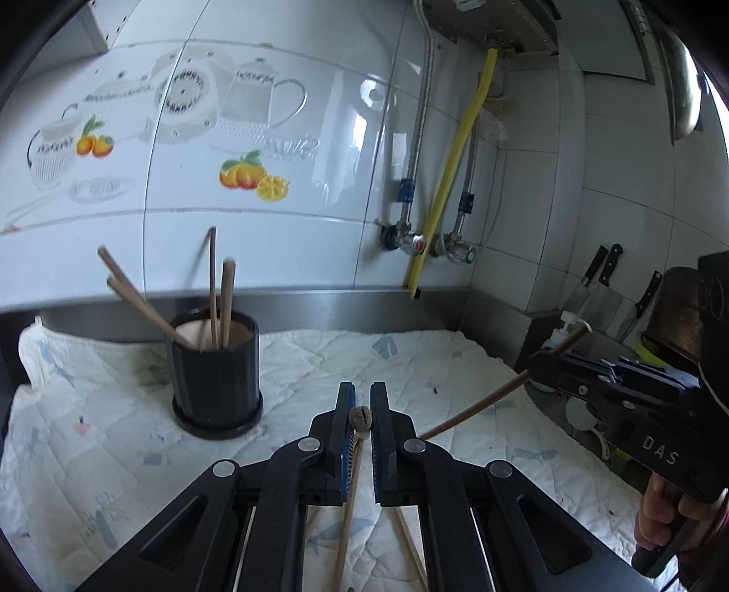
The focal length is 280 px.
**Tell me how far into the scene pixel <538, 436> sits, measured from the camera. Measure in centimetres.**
32.7 centimetres

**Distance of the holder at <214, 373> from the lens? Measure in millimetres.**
229 millimetres

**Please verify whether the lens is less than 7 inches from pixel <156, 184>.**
no

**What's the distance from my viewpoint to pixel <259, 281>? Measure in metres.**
0.383 metres

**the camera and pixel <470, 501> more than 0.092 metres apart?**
no

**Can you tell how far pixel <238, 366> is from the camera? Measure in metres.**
0.245 metres

